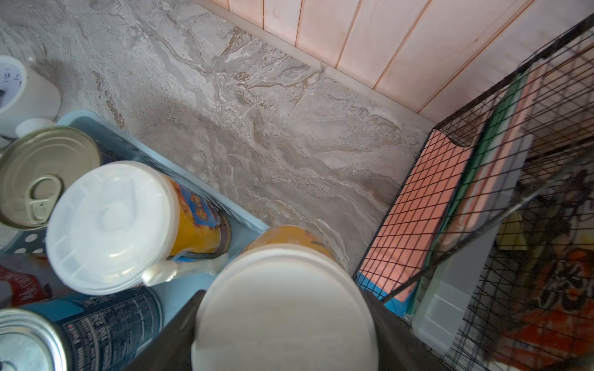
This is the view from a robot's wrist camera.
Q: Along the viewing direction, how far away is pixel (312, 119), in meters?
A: around 0.305 meters
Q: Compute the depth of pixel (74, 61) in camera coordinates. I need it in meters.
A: around 0.316 meters
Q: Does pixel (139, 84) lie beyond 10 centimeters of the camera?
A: yes
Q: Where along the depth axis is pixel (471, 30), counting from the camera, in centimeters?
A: around 22.1 centimeters
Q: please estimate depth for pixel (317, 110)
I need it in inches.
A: around 12.2 inches
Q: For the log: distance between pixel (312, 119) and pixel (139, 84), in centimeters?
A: around 26.2 centimeters
